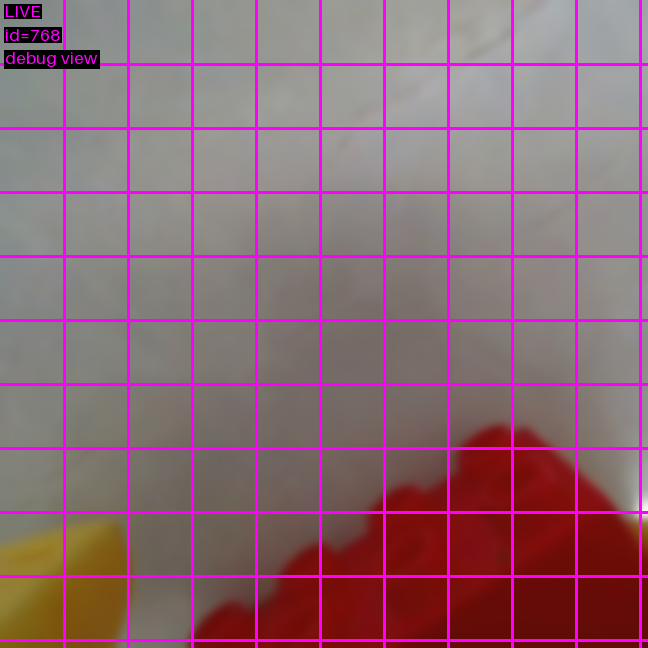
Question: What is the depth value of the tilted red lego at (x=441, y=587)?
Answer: Around 0.071 m.

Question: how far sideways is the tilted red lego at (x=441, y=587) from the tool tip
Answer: Right 0.008 m.

